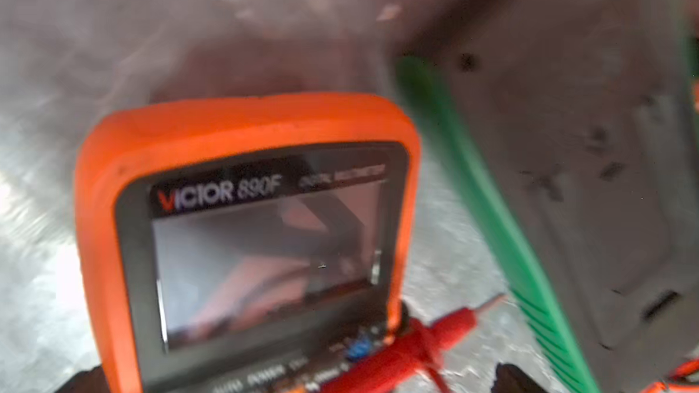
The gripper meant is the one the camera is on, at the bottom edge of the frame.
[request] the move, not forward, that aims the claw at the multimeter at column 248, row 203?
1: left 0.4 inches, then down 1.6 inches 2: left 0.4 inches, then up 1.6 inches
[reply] 2
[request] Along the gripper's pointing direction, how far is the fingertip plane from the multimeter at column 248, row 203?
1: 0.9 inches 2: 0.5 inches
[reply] 2
